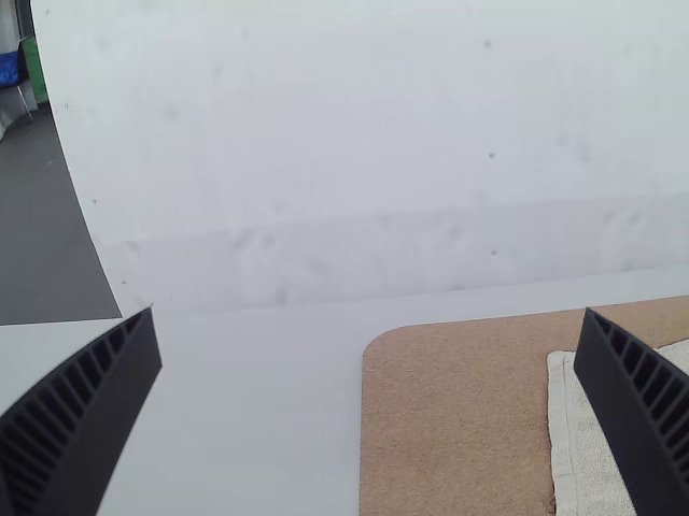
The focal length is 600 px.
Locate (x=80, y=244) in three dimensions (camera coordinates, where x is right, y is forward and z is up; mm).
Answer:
(-1222, 2220, 100)

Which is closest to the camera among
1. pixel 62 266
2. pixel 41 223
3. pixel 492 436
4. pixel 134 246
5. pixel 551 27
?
pixel 492 436

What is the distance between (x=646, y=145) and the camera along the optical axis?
70.8cm

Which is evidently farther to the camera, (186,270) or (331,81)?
(186,270)

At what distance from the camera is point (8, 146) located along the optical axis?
3738 mm

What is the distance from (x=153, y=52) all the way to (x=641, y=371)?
0.698 meters

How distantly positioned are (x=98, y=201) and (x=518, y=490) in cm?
69.4

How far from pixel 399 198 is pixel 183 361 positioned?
1.276 ft

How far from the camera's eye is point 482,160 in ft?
2.408

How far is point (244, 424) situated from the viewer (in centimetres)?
41.2

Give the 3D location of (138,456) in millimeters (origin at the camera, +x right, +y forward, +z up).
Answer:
(-173, 390, -140)

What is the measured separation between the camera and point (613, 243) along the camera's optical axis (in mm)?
795

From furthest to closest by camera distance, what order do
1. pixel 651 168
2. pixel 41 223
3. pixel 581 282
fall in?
pixel 41 223 → pixel 651 168 → pixel 581 282

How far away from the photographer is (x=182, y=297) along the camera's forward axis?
862mm

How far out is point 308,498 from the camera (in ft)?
1.159

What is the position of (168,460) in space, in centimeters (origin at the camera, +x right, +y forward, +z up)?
(-14.6, 38.6, -13.9)

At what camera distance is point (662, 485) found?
0.276 feet

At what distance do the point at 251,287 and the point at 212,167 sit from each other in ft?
0.635

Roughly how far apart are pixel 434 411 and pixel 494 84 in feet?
1.428

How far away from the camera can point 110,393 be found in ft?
0.331

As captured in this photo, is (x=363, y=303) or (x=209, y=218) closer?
(x=363, y=303)

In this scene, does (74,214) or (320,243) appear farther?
(74,214)

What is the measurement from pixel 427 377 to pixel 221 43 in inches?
18.49
